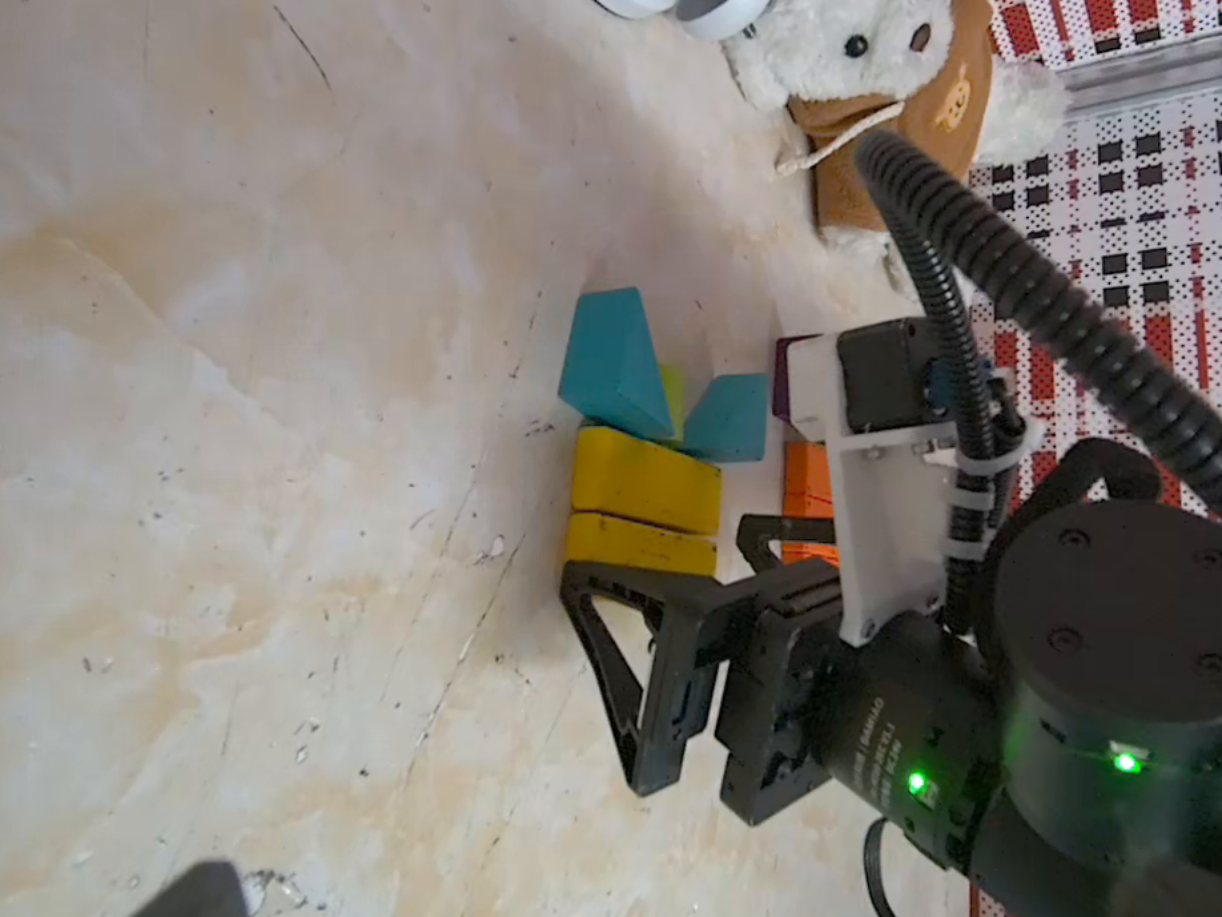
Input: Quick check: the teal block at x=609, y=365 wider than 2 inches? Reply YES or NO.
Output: NO
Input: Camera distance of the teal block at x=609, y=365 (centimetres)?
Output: 33.5 centimetres
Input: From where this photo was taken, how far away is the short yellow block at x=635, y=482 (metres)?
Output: 0.357 metres
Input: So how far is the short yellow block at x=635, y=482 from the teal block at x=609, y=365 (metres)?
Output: 0.048 metres
